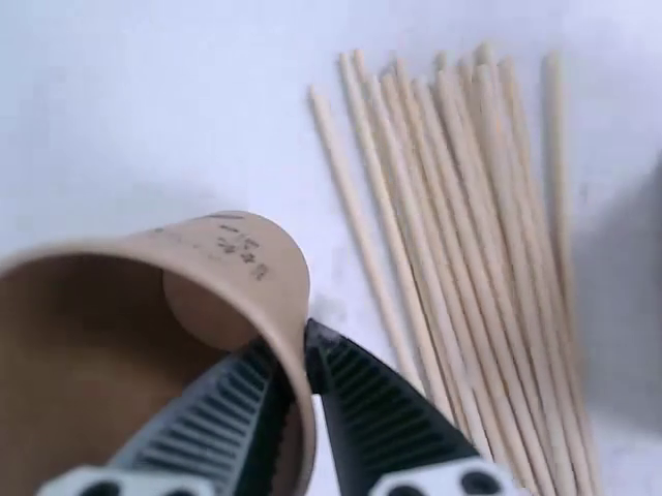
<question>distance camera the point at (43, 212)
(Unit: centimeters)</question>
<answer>Maybe 22.5 cm.</answer>
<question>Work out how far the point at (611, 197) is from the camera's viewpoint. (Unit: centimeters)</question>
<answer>It's 19.0 cm away.</answer>
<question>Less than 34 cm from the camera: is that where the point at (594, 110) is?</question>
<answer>Yes</answer>
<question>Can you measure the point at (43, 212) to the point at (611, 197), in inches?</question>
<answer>~10.0 in</answer>
